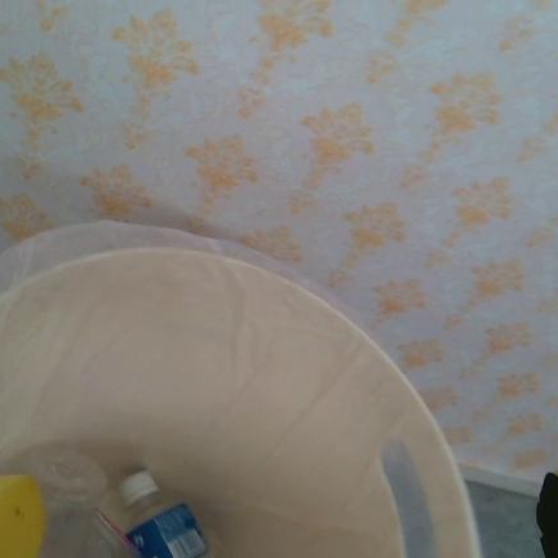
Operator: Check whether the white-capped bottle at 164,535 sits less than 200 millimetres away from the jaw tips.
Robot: No
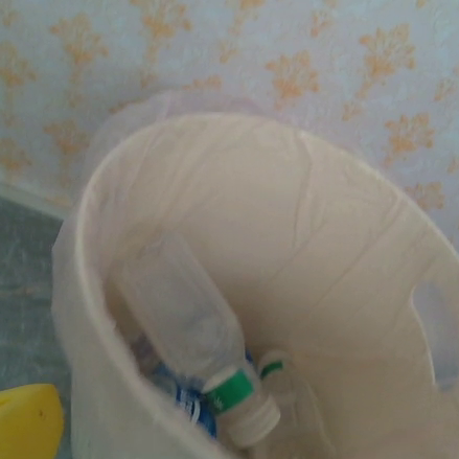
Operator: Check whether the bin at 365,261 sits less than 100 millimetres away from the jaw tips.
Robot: No
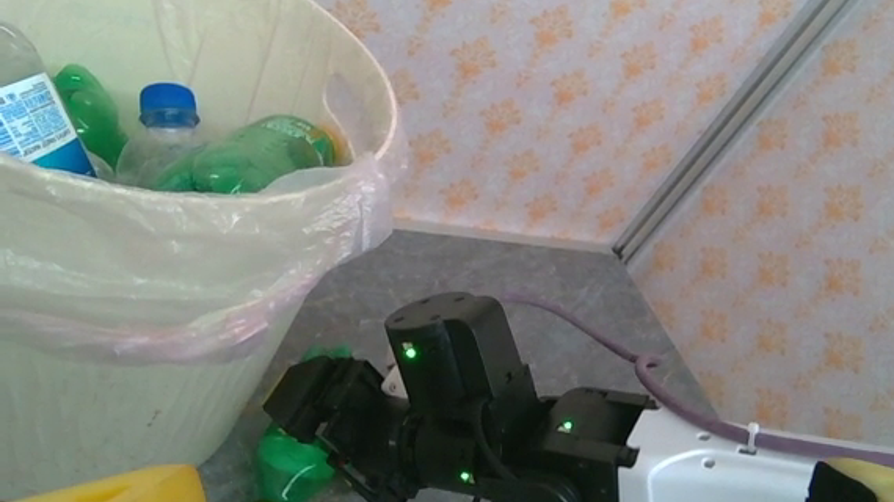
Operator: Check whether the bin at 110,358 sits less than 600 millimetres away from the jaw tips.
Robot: Yes
